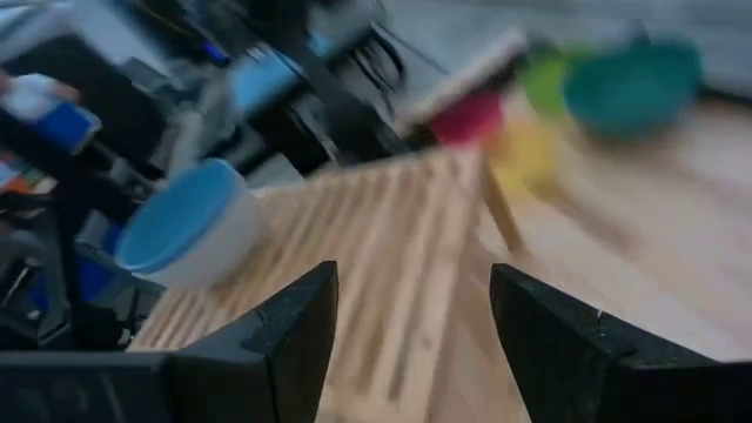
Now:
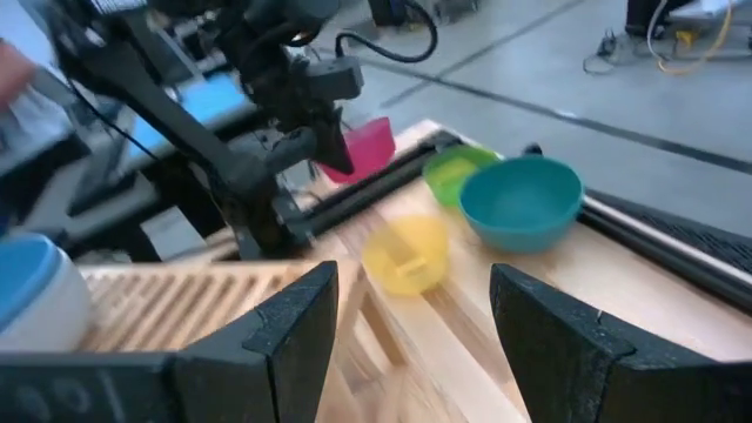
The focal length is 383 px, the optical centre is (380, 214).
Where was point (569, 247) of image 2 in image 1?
[688, 124]
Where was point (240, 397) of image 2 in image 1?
on the gripper
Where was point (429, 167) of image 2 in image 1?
[523, 76]
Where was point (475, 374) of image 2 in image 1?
[594, 251]
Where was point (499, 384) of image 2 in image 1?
[621, 256]
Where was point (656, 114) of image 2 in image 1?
out of view
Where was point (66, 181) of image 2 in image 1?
[185, 146]
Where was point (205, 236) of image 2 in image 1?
[308, 178]
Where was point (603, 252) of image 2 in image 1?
[730, 124]
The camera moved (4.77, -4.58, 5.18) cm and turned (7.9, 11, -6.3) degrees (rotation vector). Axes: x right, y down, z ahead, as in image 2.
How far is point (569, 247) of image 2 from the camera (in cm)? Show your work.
In image 1: (688, 124)
Lens distortion: small
With the camera's turn undone = (688, 124) rotated by (-7.9, -11, 6.3) degrees = (582, 212)
Shift in y = 212 - 247 = -35 px
Pixels from centre = 212 - 214 = -2 px
Depth = (focal length × move down - pixels from centre × move ahead) / shift = (383 × (-4.58) - (-2) × 5.18) / (-35) = (-1754.14 - (-10.36)) / (-35) = -1743.78 / (-35) = 49.8 cm
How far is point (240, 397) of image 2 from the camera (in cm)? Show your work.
In image 1: it moves with the camera, so can't triangulate
Estimated depth ≈ 4.9 cm
